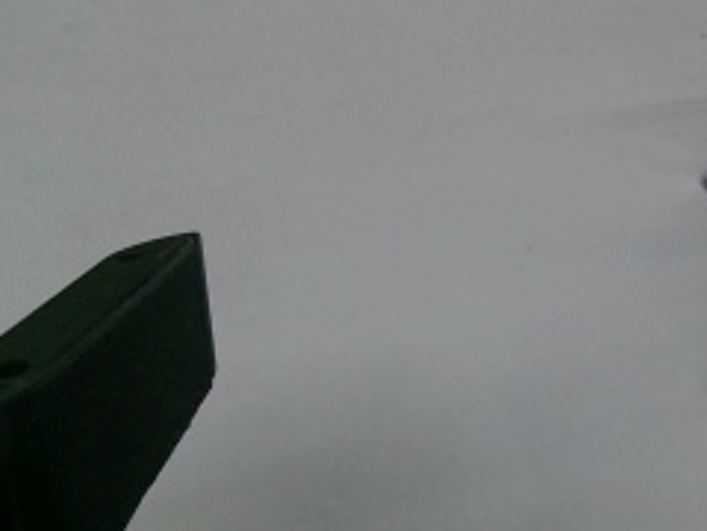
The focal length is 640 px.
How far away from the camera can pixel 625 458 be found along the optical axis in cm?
17.5

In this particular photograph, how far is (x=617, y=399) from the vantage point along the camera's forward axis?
0.614 feet

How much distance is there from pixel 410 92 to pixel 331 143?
50 mm

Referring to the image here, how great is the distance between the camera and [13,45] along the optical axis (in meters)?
0.30

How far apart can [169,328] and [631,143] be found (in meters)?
0.24

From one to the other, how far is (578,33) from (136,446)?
0.32 metres

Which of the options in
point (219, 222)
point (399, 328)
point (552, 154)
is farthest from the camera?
point (552, 154)

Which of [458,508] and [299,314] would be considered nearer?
[458,508]

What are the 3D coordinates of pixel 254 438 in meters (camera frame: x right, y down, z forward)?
(-0.026, 0.047, 0.182)

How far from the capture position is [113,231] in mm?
229

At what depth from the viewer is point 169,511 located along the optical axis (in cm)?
17.0

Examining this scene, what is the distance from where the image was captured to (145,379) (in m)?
0.08

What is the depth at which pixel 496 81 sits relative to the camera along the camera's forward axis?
0.958ft

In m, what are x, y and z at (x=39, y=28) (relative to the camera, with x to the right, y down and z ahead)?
(-0.137, -0.106, 0.306)

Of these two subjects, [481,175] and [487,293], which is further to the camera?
[481,175]

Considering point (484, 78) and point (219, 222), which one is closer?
point (219, 222)

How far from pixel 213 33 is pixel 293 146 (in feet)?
0.29

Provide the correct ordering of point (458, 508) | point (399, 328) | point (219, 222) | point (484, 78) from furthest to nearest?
point (484, 78) > point (219, 222) > point (399, 328) > point (458, 508)

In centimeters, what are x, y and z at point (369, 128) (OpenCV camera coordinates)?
(0.8, -5.7, 26.8)

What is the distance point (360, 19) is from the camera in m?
0.32

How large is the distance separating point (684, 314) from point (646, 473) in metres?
0.06

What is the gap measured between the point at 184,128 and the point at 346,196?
0.07m

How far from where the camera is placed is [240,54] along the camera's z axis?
298 millimetres
